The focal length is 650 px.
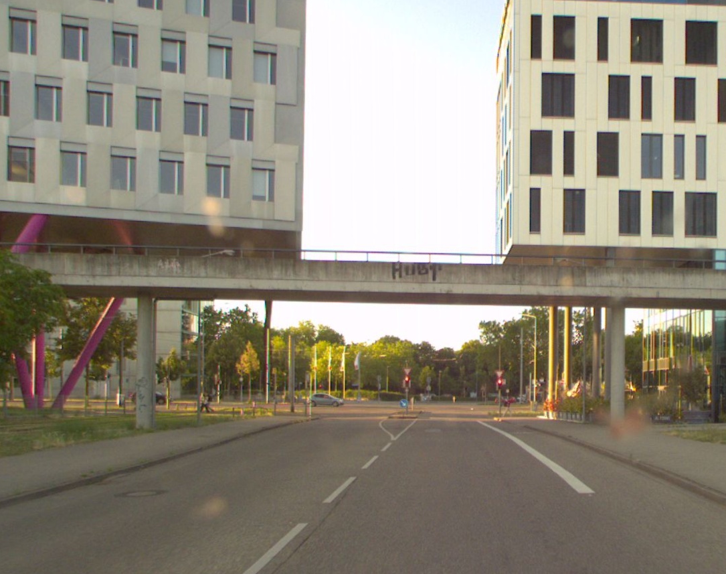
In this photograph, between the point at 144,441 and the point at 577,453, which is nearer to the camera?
the point at 577,453

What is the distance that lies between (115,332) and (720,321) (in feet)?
174

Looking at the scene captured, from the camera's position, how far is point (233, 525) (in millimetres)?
7628

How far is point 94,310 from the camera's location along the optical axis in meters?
63.7

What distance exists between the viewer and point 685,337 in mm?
40942

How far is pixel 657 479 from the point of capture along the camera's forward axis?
996cm

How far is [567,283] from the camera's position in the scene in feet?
87.2

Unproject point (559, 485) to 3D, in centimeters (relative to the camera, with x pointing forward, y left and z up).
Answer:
(968, -314, -310)

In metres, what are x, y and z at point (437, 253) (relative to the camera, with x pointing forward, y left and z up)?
(27.65, -3.30, 1.34)

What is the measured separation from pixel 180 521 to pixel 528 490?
4.86 meters

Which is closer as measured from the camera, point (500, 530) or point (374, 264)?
point (500, 530)

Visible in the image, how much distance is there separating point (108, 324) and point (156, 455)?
4043cm

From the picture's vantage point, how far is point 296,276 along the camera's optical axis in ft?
91.6

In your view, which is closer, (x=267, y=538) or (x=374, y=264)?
(x=267, y=538)

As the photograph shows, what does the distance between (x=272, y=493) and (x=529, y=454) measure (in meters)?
7.52

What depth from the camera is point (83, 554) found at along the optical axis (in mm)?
6494

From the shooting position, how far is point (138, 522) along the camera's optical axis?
8188 mm

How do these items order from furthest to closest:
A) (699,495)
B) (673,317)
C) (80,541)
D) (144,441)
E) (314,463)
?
1. (673,317)
2. (144,441)
3. (314,463)
4. (699,495)
5. (80,541)

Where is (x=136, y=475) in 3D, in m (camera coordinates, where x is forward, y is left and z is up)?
(13.55, 4.44, -3.77)

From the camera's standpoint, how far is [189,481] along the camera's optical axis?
12.2m

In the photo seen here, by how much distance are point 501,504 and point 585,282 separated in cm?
1988

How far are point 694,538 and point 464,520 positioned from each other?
2.56 m

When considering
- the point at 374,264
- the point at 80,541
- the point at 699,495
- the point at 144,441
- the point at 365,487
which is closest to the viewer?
the point at 80,541
